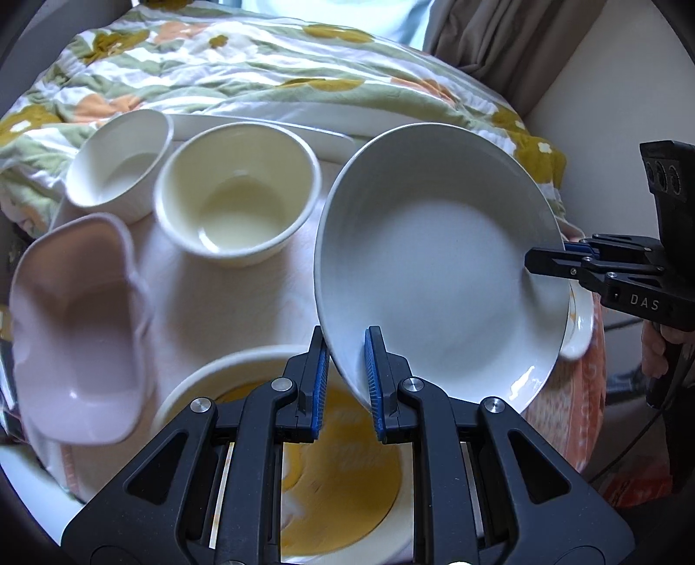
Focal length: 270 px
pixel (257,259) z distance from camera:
17.4 centimetres.
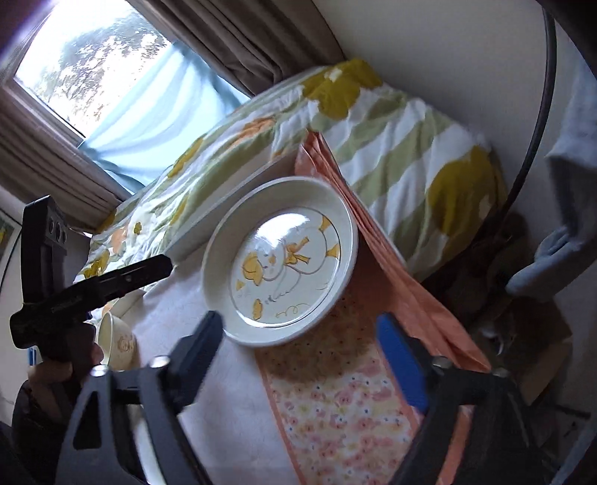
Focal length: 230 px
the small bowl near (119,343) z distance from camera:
27.0 centimetres.
